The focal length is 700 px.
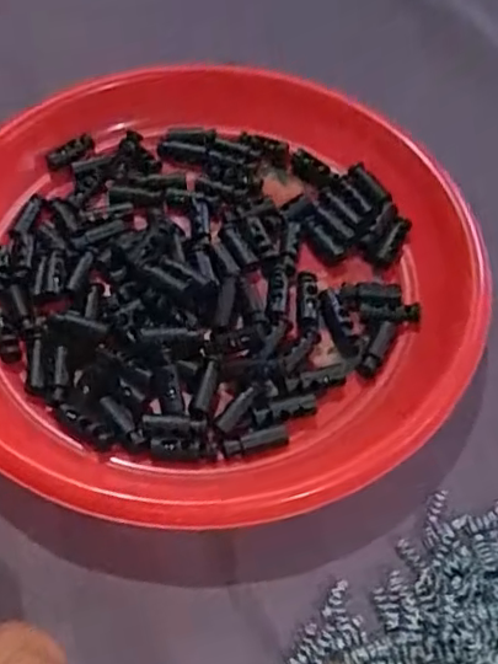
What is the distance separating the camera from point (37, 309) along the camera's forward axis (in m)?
0.287

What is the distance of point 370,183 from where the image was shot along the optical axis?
0.333m

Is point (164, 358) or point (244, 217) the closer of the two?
point (164, 358)

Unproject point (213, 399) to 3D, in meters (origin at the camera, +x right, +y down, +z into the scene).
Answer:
(-0.015, 0.026, 0.271)

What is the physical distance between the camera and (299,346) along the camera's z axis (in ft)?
0.922

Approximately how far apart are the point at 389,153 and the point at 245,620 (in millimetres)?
213

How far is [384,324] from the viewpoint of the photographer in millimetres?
293

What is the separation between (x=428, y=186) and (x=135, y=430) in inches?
6.51

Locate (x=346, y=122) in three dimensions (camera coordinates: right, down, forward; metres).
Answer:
(0.044, -0.097, 0.337)

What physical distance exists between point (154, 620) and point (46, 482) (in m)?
0.059

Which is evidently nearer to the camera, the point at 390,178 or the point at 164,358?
the point at 164,358

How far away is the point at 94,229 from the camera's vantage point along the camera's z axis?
1.029 feet

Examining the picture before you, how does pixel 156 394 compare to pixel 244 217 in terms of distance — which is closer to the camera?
pixel 156 394

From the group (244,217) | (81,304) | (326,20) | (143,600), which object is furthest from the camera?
(326,20)

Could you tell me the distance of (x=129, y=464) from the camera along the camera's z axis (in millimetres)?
257

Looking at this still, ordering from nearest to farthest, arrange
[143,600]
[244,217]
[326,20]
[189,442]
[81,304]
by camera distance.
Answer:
[143,600]
[189,442]
[81,304]
[244,217]
[326,20]

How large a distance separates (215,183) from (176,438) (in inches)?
5.15

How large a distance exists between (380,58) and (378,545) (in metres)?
0.649

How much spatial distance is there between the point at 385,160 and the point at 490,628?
202mm

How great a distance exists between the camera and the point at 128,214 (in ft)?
1.050

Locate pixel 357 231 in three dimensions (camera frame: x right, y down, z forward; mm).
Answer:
(46, -44, 318)

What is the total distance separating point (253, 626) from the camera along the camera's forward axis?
0.757 feet

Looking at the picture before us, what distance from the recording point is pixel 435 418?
254 millimetres
